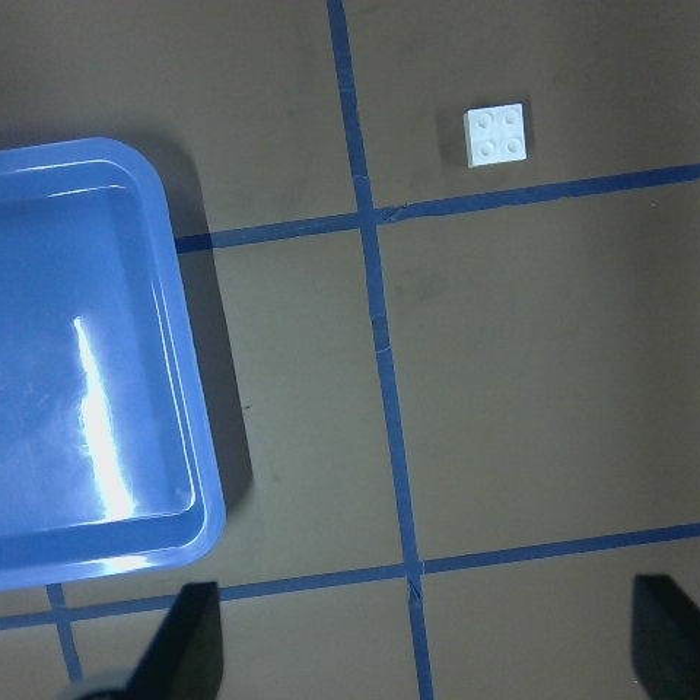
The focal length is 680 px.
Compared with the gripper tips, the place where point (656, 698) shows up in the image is lower.
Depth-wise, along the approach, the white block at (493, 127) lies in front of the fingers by 0.252 m.
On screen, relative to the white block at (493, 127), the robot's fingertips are lower.
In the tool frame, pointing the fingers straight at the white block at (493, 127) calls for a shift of 0.058 m to the right and 0.160 m up.
